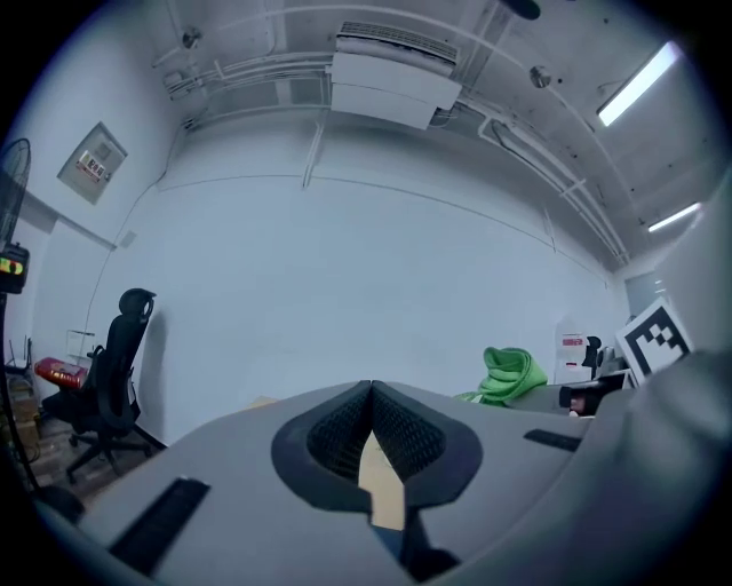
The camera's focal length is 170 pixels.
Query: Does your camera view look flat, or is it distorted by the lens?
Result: It is strongly distorted by a fisheye lens, with curved lines and dark corners.
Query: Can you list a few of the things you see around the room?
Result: Office chair, green cloth, wall panel, air conditioner, ceiling lights, black-and-white marker
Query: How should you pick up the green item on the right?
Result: Pinch a fold gently and lift
Query: What's the distance from my viewpoint to the point at x=376, y=365? Measure in cm. Just the number.
Result: 88.2
Query: How far does the point at x=307, y=378 lie from the point of view of this shot? Measure in cm. Just the number.
Result: 81.8
Query: Range to the point at x=249, y=180? Measure in cm. Just the number.
Result: 103.6
